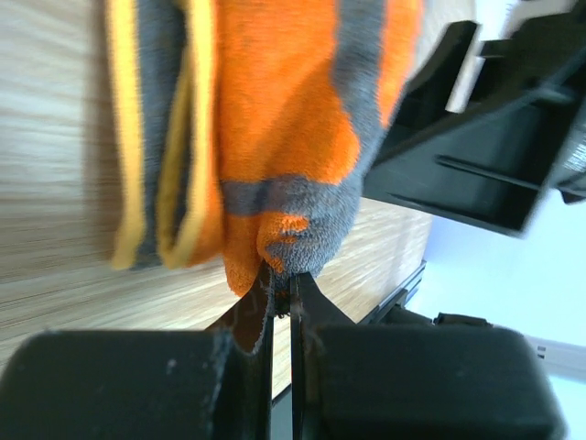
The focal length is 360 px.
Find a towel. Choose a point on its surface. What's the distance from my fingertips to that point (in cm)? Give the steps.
Where the fingertips would meet: pixel (285, 266), depth ≈ 14.9 cm
Towel: pixel (255, 105), depth ≈ 11.8 cm
Forward = object depth - fingertip depth = 11.8 - 14.9 = -3.1 cm
Right of the fingertips ≈ -0.9 cm
Down from the fingertips ≈ -5.6 cm
Total distance = sqrt(forward^2 + right^2 + down^2) = sqrt((-3.1)^2 + (-0.9)^2 + (-5.6)^2) = 6.5 cm
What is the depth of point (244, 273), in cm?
14.4
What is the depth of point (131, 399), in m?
0.030
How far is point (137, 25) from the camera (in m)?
0.099
